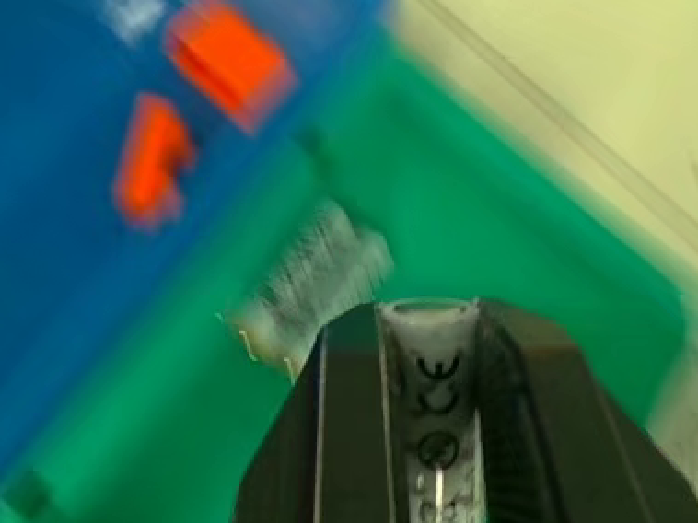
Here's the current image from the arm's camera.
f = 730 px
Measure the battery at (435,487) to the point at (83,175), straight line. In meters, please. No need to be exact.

About 0.15m

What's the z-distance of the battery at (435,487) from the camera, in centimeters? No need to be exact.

About 10cm

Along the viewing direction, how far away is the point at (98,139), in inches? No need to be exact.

About 8in

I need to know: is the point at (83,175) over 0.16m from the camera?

Yes

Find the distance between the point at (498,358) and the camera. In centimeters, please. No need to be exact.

About 8cm

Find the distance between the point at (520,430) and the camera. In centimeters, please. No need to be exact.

About 7cm

